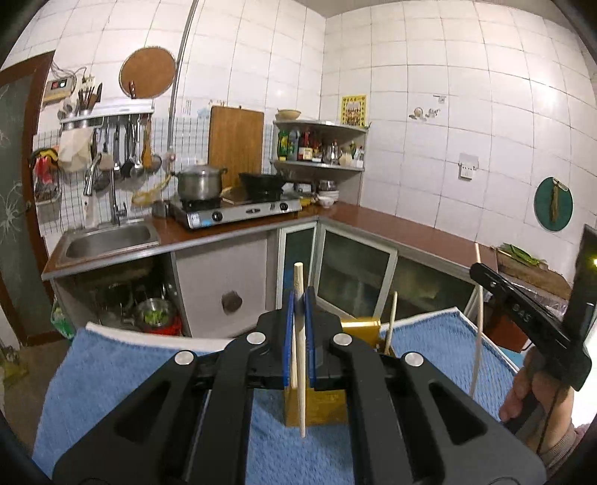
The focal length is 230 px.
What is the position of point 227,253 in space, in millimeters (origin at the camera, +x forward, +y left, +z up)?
(1136, 362, -79)

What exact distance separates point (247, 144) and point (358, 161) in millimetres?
860

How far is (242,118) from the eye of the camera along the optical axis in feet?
4.765

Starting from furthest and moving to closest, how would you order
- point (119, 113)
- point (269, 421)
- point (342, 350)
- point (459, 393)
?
point (119, 113), point (269, 421), point (342, 350), point (459, 393)

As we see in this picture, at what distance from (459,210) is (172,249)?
5.529 feet

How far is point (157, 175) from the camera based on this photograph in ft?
3.879

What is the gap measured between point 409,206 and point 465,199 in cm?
43.4

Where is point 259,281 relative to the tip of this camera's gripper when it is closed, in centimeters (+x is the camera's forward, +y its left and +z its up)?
(123.7, 23.4, -22.8)

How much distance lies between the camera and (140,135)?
0.988 meters

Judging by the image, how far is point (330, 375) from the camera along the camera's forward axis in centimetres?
6.5

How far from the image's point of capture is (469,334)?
1.519 ft

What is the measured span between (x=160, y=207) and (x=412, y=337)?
135.9 centimetres

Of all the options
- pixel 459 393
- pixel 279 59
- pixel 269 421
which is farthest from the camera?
pixel 279 59

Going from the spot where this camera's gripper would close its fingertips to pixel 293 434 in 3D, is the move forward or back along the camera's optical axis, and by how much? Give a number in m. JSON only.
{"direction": "forward", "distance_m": 0.124}

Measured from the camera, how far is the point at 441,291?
1.007 metres

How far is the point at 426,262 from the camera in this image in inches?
39.44

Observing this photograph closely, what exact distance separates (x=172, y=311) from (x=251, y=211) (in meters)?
0.700

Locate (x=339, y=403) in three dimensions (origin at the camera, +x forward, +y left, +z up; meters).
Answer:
(0.245, -0.054, -0.219)

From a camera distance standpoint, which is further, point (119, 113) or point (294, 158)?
point (294, 158)

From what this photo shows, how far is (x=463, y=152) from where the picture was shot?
117.1 cm

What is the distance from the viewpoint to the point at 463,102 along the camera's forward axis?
3.469 feet

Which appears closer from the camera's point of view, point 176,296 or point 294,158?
point 176,296

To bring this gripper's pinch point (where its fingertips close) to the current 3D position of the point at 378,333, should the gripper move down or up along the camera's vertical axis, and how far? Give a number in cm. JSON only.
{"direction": "down", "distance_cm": 10.3}

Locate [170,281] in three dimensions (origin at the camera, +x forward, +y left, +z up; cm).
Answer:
(94.3, 59.5, -20.2)

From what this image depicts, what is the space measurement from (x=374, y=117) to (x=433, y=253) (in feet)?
3.955

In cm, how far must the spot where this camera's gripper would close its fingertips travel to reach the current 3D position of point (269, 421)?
29.4

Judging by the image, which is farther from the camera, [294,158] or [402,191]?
[294,158]
